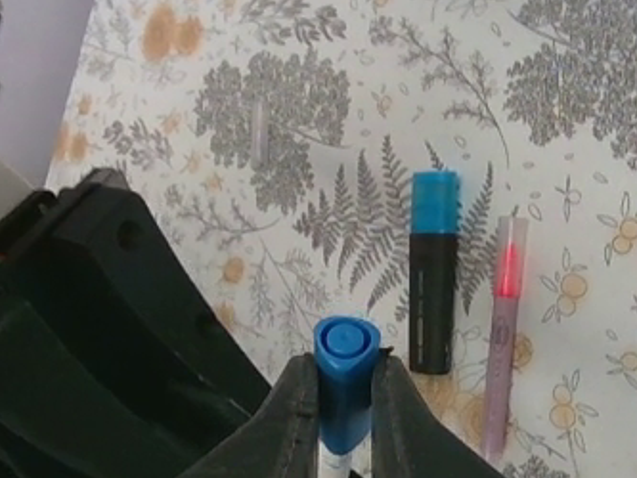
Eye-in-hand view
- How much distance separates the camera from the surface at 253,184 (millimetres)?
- Around 509 mm.
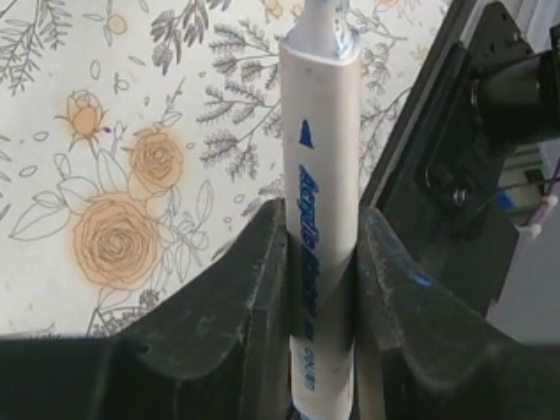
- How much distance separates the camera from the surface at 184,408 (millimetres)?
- Around 48 mm.
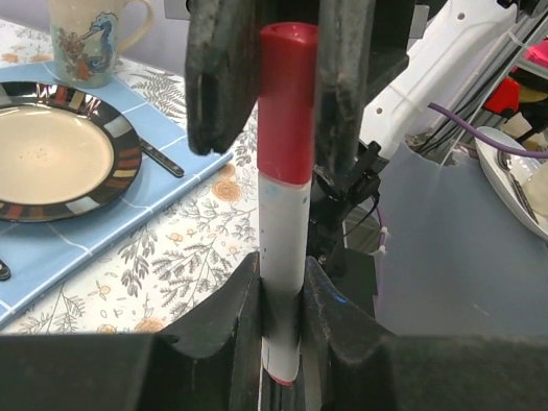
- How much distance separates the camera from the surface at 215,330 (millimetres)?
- Around 79 mm.
